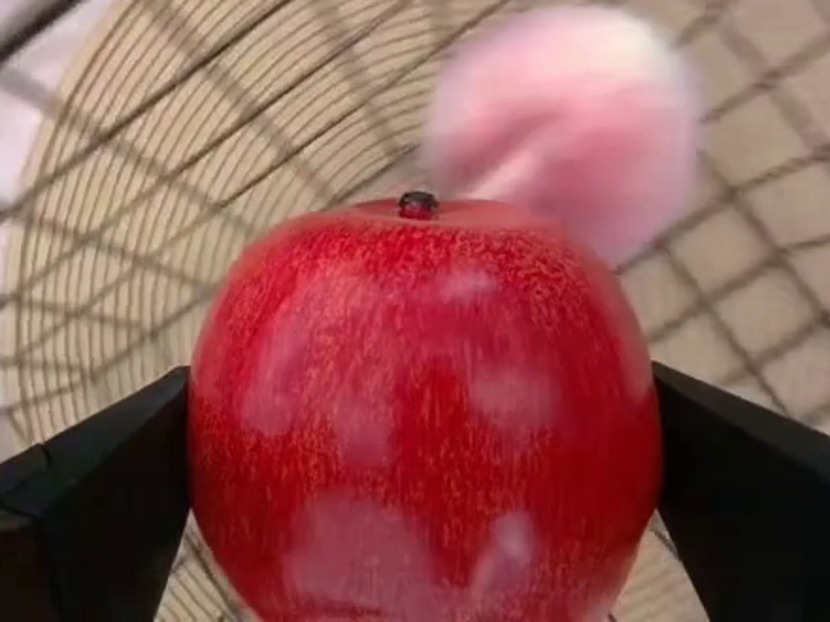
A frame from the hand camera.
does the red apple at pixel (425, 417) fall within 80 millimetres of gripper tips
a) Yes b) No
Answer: a
